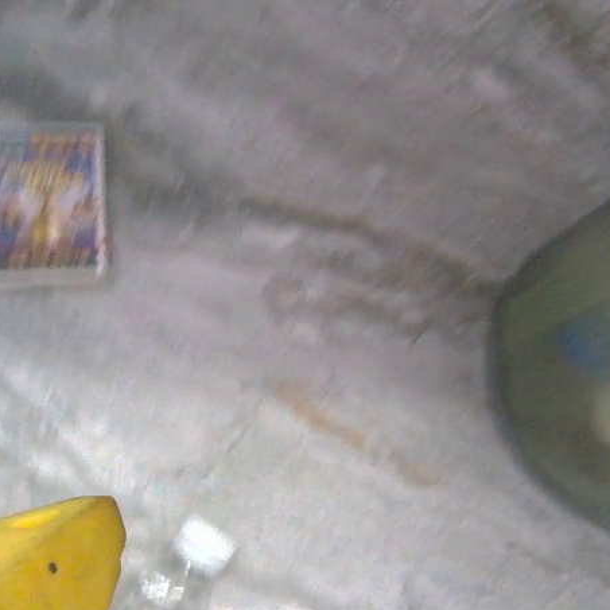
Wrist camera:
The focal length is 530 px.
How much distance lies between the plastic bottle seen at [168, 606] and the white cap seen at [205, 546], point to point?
5.1 cm
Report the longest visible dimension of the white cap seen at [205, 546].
3.1 cm
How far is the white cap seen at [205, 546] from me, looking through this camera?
27.9 cm
